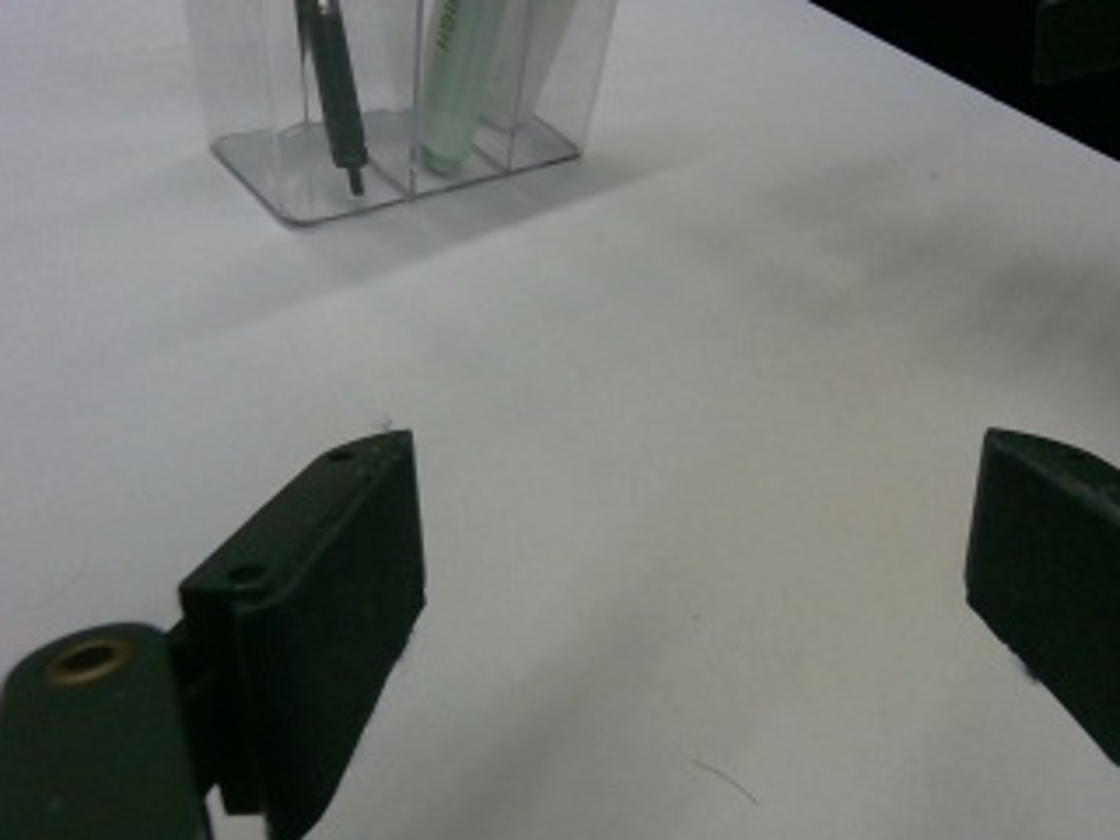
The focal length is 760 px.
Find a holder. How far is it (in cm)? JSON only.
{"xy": [271, 106], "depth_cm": 20.6}
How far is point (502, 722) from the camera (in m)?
0.147
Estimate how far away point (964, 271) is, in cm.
32.1
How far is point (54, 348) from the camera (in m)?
0.182
